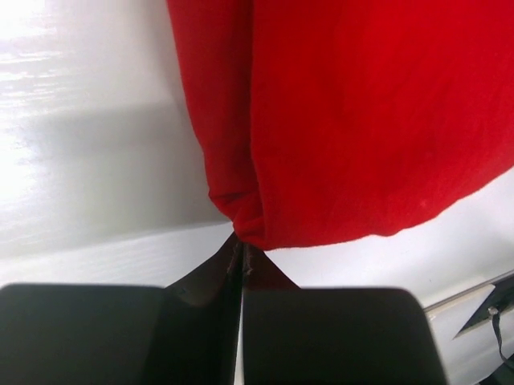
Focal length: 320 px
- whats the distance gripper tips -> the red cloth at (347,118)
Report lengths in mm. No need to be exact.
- 68mm
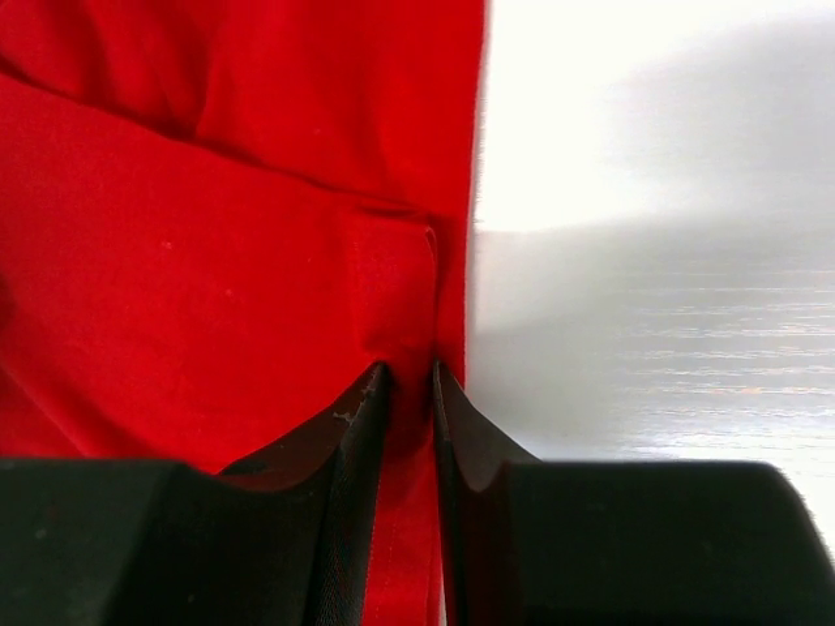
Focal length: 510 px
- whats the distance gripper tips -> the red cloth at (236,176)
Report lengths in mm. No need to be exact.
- 73mm
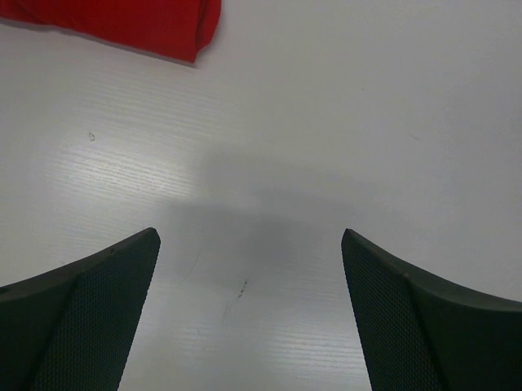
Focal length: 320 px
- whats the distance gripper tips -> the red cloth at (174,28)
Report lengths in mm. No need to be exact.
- 206mm
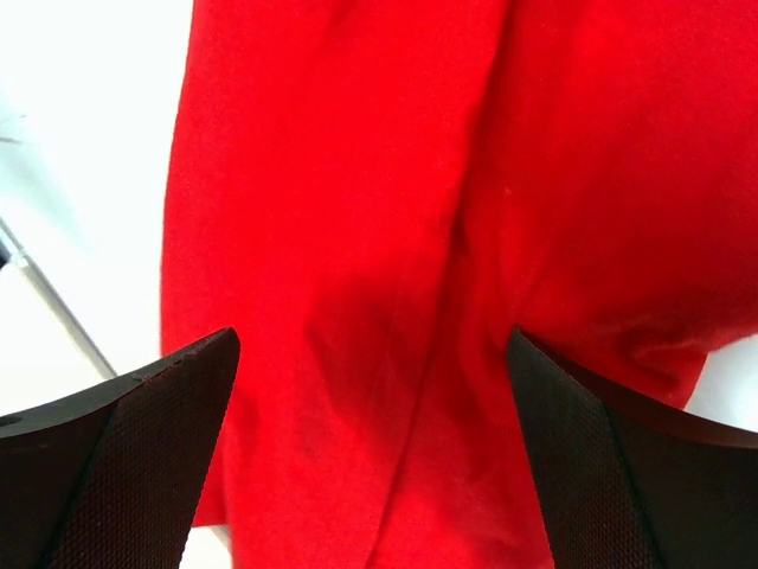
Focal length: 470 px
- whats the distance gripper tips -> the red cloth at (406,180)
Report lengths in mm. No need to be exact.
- 51mm
